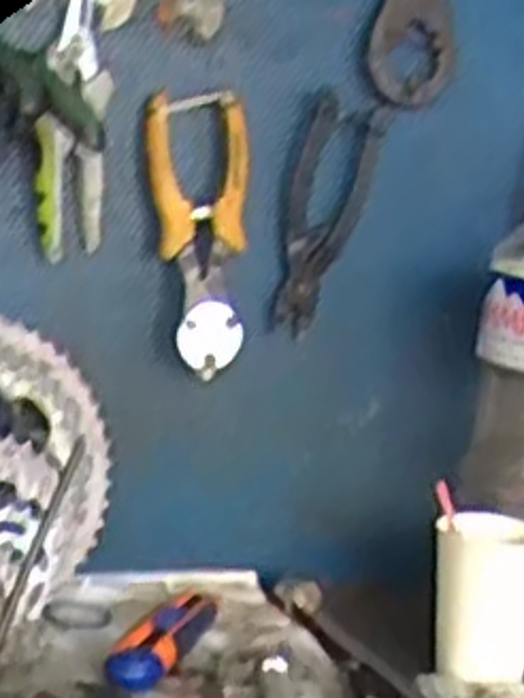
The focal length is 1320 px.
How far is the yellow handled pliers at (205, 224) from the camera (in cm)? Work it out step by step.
Edges: (197, 95), (205, 380)
True size across the line of sight ≈ 17.3 cm
Size in the image = √((205 − 197)² + (380 − 95)²) = 285 px
Distance = focal length × true size / size in the image = 1320 × 17.3 / 285 = 80.1 cm
